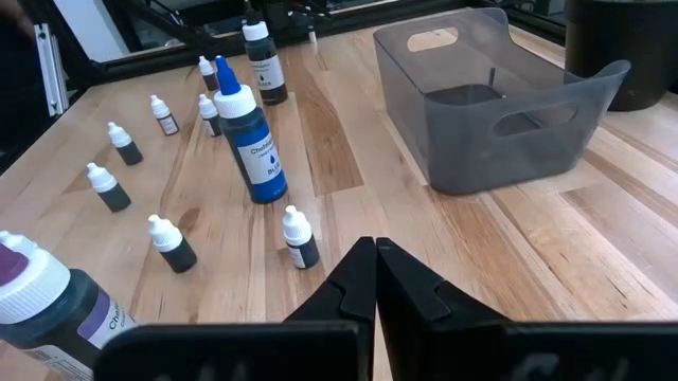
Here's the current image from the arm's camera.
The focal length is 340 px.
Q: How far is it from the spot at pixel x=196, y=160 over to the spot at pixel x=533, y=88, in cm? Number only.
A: 34.0
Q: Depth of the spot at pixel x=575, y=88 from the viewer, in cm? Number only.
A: 21.3
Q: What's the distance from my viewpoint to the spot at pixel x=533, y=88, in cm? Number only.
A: 30.9
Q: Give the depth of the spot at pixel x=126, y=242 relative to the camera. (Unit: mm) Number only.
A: 281
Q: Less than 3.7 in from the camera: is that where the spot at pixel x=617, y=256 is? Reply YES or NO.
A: NO
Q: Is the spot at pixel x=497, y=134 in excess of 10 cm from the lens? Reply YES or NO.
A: YES
